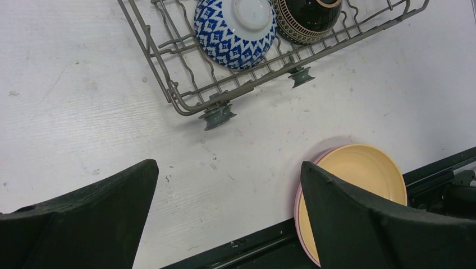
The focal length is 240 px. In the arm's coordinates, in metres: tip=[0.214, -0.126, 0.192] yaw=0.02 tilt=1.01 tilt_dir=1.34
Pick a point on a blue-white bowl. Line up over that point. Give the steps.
Blue-white bowl: pixel (235, 22)
Where the gripper would land: (184, 159)
Offset right in the picture ~ 0.046 m
Offset up in the picture ~ 0.163 m
Picture right, in the arm's axes = (cos(yaw), sin(yaw)) = (cos(0.02), sin(0.02)) = (1.000, 0.020)
Picture up, in the arm's axes = (-sin(yaw), cos(yaw)) = (-0.020, 1.000)
Move = offset right * picture right + offset up * picture up = 0.046 * (1.000, 0.020) + 0.163 * (-0.020, 1.000) = (0.043, 0.164) m
New position = tip + move = (0.214, -0.126) + (0.043, 0.164) = (0.257, 0.038) m
Length of the move = sqrt(0.043**2 + 0.164**2) = 0.170 m
Lined up to begin with (within 0.02 m)? 0.170 >= 0.02, so no
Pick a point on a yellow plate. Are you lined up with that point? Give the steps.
Yellow plate: pixel (357, 162)
Where the gripper would land: (184, 159)
Offset right in the picture ~ 0.275 m
Offset up in the picture ~ -0.004 m
Picture right, in the arm's axes = (cos(yaw), sin(yaw)) = (cos(0.02), sin(0.02)) = (1.000, 0.020)
Picture up, in the arm's axes = (-sin(yaw), cos(yaw)) = (-0.020, 1.000)
Move = offset right * picture right + offset up * picture up = 0.275 * (1.000, 0.020) + (-0.004) * (-0.020, 1.000) = (0.275, 0.002) m
New position = tip + move = (0.214, -0.126) + (0.275, 0.002) = (0.489, -0.124) m
Length of the move = sqrt(0.275**2 + 0.002**2) = 0.275 m
Lined up (within 0.02 m)? 0.275 >= 0.02, so no
